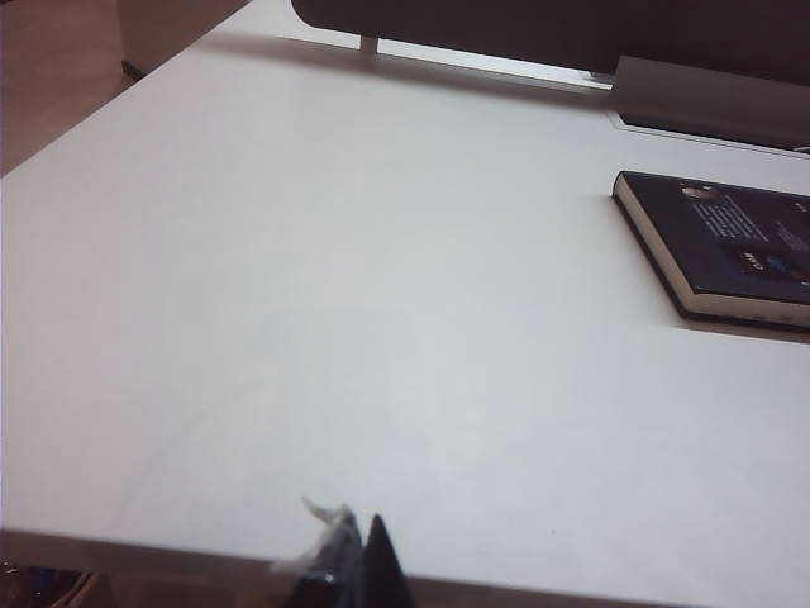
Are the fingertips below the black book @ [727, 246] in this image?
Yes.
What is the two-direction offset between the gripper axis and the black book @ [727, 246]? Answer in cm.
To center the black book @ [727, 246] on the tool axis, the gripper moves 22.6 cm to the right and 8.2 cm down.
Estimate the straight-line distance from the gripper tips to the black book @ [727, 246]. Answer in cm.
The fingertips are 39.7 cm from the black book @ [727, 246].
